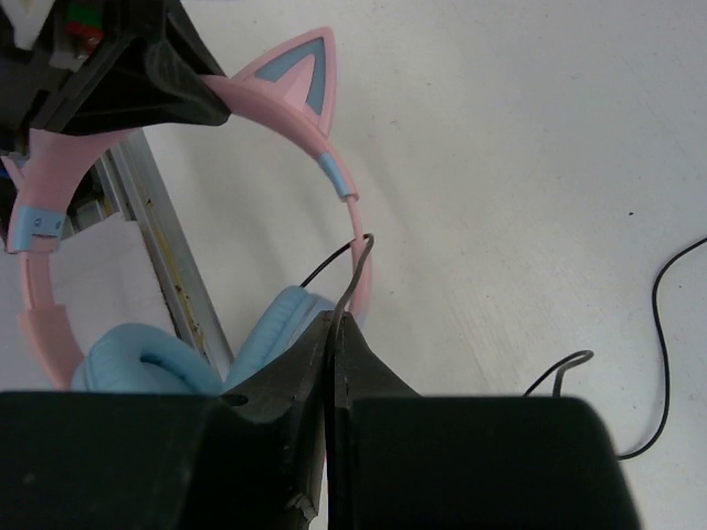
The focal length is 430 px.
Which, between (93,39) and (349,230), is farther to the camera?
(349,230)

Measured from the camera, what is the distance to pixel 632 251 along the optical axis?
317 millimetres

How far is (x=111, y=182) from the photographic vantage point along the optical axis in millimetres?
393

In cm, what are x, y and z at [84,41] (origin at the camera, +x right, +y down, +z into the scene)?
(-7.4, -6.3, 11.8)

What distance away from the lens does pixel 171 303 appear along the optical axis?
1.190 feet

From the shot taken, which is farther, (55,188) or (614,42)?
(614,42)

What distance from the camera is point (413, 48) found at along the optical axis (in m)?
0.375

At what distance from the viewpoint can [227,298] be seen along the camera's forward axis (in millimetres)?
353

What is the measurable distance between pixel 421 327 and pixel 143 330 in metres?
0.192

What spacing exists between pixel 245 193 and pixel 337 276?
0.109m

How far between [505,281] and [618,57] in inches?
8.21

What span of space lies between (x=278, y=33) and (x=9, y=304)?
1.129ft

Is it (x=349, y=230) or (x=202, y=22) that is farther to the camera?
(x=202, y=22)

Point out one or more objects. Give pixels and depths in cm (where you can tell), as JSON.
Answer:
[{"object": "thin black cable", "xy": [360, 266]}, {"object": "headband", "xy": [331, 165], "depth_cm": 20.4}, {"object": "ear cup", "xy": [145, 359], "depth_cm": 21.6}]

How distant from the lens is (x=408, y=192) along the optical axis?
35.0 cm

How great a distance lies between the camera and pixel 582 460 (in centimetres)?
3.1

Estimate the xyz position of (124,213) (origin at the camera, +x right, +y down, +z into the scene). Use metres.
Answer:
(-0.205, -0.052, 0.384)

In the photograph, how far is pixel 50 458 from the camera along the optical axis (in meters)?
0.031
